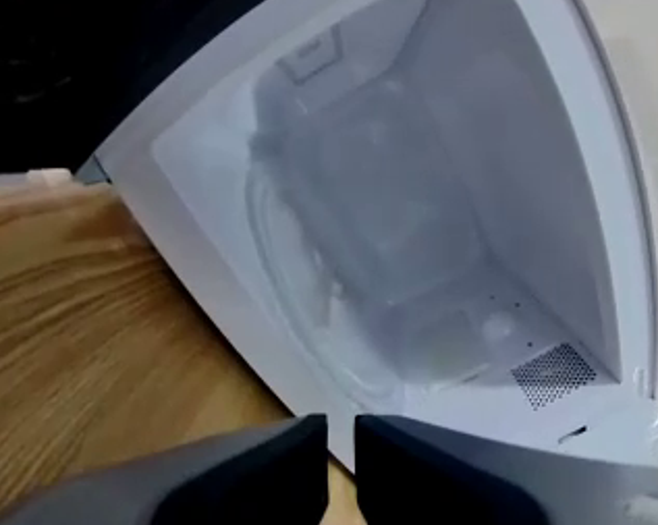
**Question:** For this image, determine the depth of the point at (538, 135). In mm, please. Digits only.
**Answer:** 163

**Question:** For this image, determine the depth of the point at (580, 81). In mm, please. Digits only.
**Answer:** 115

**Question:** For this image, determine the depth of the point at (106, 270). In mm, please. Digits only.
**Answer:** 147

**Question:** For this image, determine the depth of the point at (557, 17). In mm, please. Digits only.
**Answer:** 105

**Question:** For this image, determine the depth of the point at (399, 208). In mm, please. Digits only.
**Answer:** 419

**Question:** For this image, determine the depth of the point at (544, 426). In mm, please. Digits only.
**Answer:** 199

